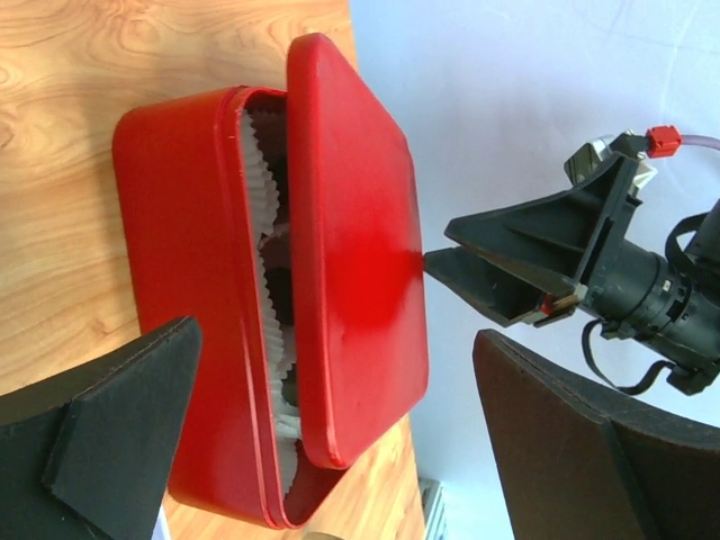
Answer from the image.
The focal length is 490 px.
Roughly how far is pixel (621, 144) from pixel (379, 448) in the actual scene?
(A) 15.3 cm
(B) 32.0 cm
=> (B) 32.0 cm
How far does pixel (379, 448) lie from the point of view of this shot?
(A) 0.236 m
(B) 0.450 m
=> (B) 0.450 m
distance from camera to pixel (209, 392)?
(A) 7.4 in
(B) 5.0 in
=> (A) 7.4 in
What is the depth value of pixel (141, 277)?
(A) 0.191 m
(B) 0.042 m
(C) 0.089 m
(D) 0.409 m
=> (A) 0.191 m
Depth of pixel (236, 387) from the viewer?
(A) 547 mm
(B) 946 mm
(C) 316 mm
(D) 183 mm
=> (D) 183 mm
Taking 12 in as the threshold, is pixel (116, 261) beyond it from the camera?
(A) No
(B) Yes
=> (A) No
